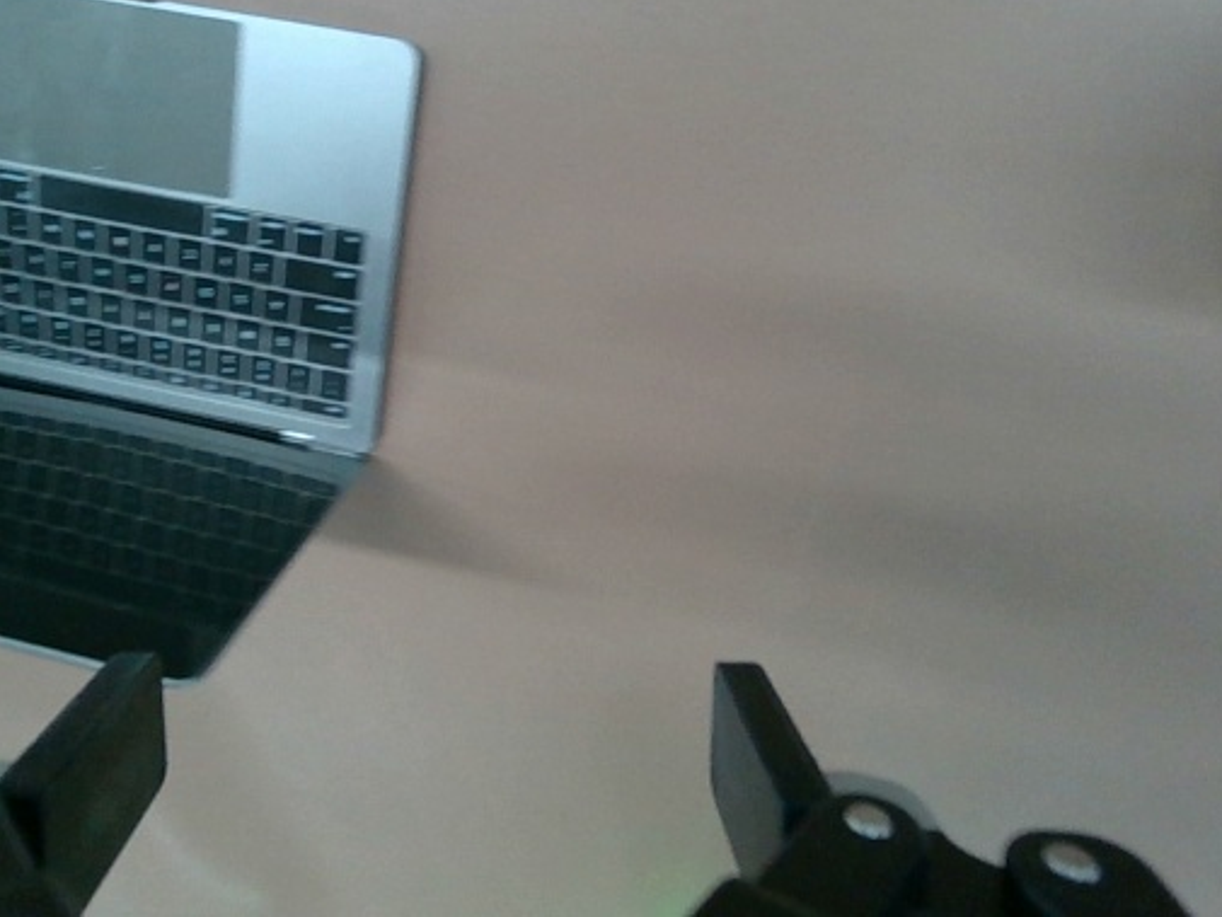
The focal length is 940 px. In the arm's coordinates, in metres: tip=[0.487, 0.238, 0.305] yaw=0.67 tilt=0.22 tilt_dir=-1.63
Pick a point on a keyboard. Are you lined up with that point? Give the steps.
Keyboard: at (187, 293)
Going straight down, the gripper lands at: (572, 287)
Offset right in the picture ~ -0.197 m
Offset up in the picture ~ -0.006 m
Picture right, in the arm's axes = (cos(yaw), sin(yaw)) = (cos(0.67), sin(0.67)) = (0.784, 0.621)
Picture up, in the arm's axes = (-sin(yaw), cos(yaw)) = (-0.621, 0.784)
Move = offset right * picture right + offset up * picture up = -0.197 * (0.784, 0.621) + (-0.006) * (-0.621, 0.784) = (-0.151, -0.127) m
Target = tip + move = (0.487, 0.238) + (-0.151, -0.127) = (0.336, 0.111) m
Distance to move = sqrt((-0.151)**2 + (-0.127)**2) = 0.197 m
Lined up (within 0.02 m)? 0.197 >= 0.02, so no
